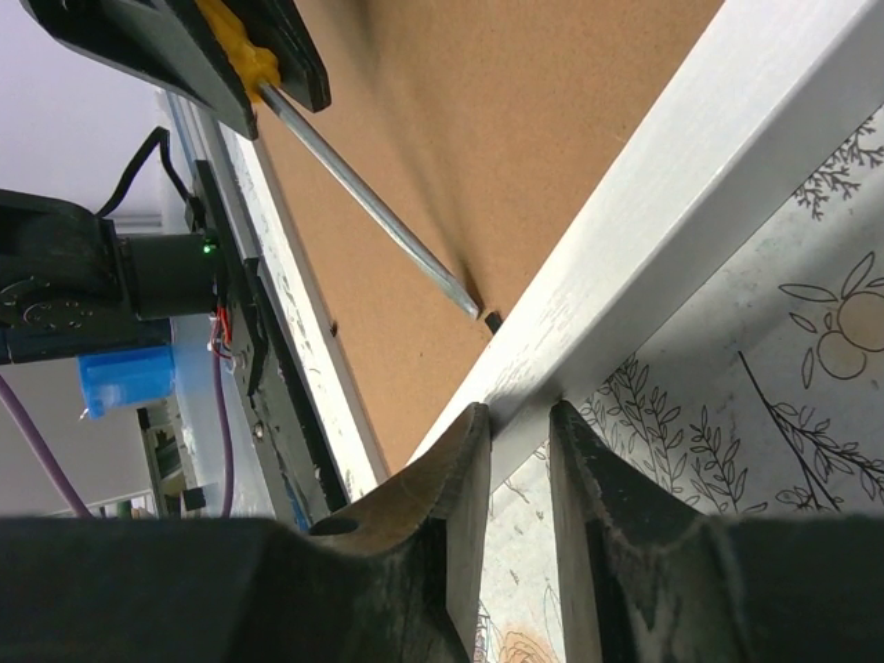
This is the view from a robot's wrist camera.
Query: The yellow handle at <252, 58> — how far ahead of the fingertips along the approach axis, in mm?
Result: 84 millimeters.
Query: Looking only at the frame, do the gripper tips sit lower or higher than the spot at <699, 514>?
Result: In the frame, the gripper tips appear higher than the spot at <699, 514>.
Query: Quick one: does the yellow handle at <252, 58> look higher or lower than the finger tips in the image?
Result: The yellow handle at <252, 58> is higher in the image.
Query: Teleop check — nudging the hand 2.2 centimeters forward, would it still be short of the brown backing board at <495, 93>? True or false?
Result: true
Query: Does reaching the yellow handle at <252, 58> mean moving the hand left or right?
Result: Left, no doubt.
